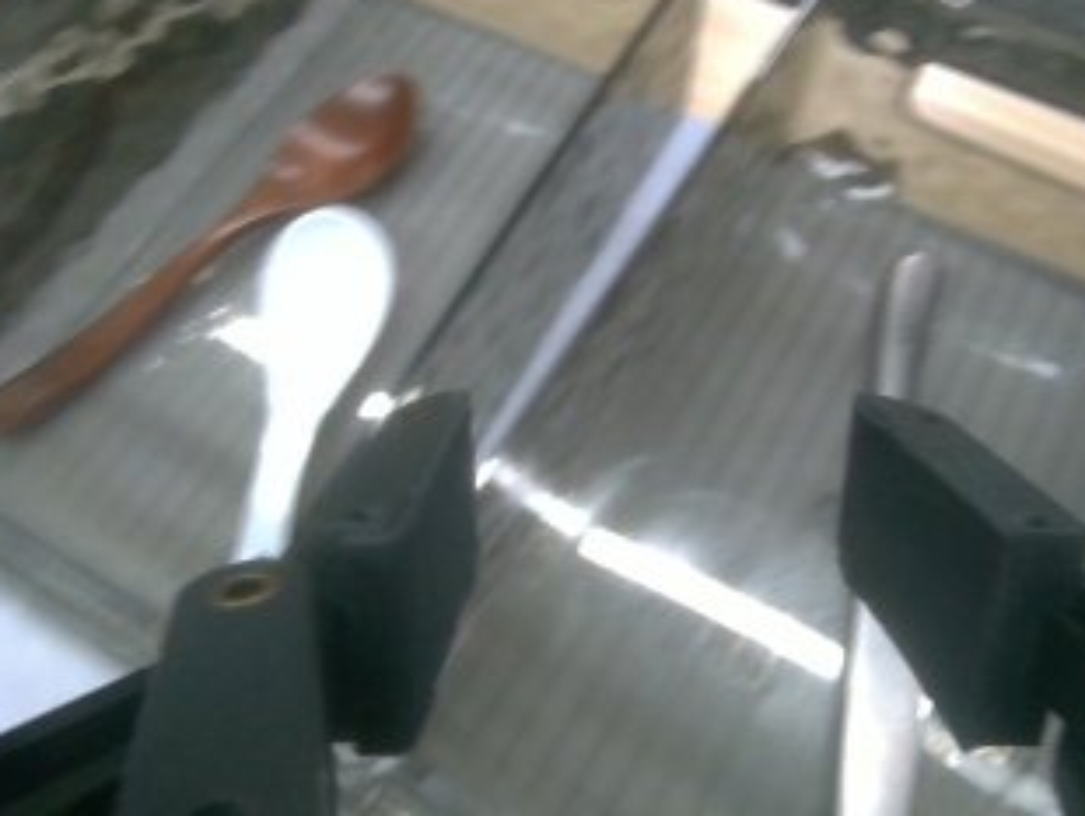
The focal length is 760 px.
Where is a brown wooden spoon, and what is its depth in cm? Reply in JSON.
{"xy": [348, 141], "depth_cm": 26.6}
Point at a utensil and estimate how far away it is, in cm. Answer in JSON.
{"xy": [330, 264], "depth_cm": 24.8}
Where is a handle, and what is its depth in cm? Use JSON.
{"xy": [26, 400], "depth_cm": 24.3}
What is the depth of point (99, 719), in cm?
6.1
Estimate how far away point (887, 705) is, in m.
0.212
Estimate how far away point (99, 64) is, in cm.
25.1
